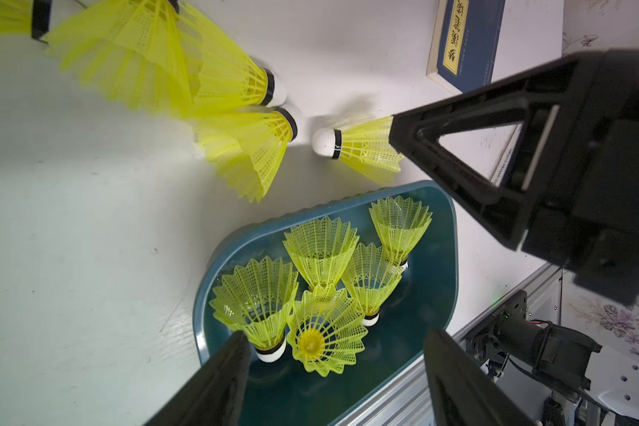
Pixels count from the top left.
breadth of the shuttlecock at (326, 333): 2.5 in
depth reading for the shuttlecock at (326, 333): 8.5 in
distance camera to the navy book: 12.8 in
